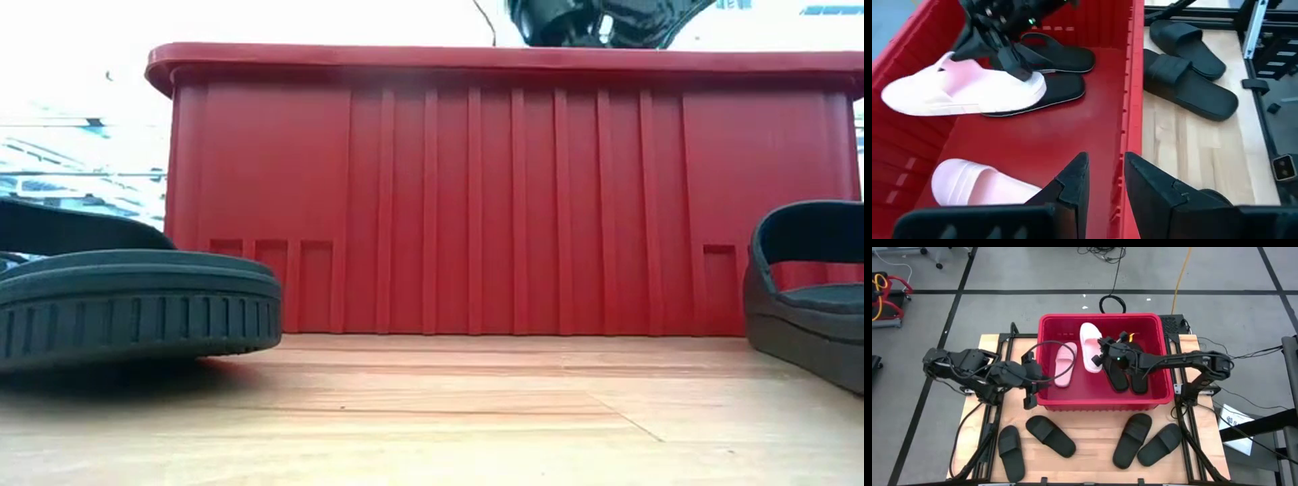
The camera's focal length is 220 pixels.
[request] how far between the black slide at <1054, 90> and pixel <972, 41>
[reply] around 0.221 m
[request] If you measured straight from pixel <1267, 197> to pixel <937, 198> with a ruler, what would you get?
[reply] around 0.620 m
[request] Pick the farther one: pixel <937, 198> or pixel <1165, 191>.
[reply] pixel <937, 198>
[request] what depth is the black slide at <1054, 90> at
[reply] around 0.511 m
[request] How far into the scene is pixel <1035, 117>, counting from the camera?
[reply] around 0.506 m
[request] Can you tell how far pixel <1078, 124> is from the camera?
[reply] around 0.490 m
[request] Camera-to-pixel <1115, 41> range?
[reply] around 0.578 m
